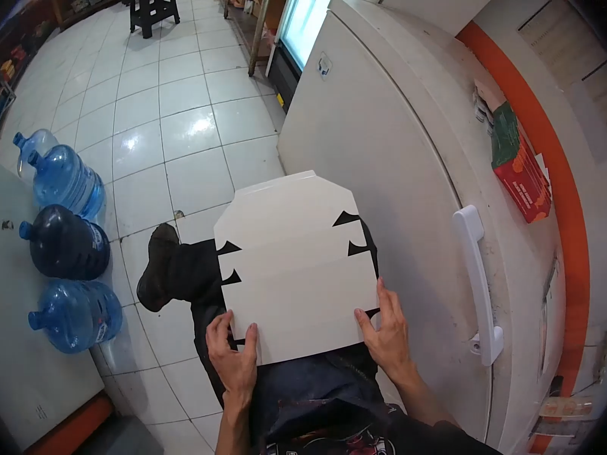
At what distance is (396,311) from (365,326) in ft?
0.19

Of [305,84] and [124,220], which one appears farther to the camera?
[124,220]

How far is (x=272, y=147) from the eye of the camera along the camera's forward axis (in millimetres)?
1103

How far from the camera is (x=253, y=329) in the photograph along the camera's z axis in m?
0.38

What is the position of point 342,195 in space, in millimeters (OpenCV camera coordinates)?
(73, -60, 435)

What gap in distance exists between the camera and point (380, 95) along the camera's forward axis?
405 millimetres

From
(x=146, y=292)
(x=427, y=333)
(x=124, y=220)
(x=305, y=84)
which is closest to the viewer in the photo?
(x=146, y=292)

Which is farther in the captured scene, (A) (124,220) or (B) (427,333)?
(A) (124,220)

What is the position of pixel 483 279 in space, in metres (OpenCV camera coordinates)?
(0.275, 0.079, 0.270)

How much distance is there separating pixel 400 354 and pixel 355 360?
0.385 ft

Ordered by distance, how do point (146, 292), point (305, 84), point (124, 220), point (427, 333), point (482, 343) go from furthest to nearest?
point (124, 220) → point (305, 84) → point (427, 333) → point (146, 292) → point (482, 343)

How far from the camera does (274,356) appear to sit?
0.39 m

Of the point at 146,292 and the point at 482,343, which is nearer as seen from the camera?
the point at 482,343

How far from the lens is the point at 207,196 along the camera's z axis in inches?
37.47

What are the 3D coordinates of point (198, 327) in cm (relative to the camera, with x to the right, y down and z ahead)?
(-22.7, 21.9, 43.7)

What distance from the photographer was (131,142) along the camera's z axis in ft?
2.98

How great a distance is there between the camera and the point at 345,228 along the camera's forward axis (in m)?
0.42

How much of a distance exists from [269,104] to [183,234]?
2.712 ft

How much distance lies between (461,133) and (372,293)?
1.073 ft

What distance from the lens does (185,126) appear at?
1002mm

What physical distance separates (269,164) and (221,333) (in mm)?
893

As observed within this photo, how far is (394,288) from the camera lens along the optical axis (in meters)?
0.54

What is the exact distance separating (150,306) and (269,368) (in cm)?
29.8
